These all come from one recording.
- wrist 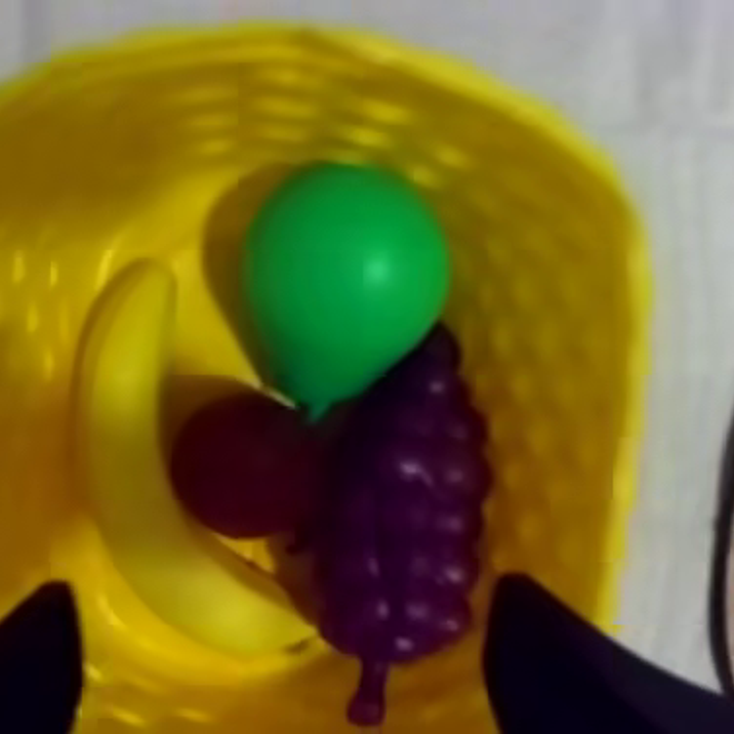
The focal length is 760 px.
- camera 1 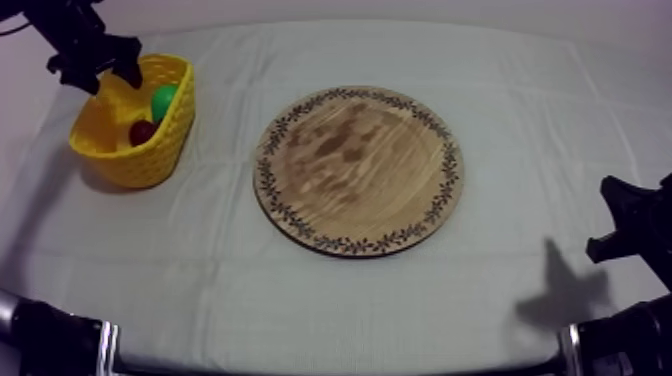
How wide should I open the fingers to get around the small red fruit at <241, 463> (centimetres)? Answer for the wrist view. The small red fruit at <241, 463> is approximately 5.1 centimetres in width.
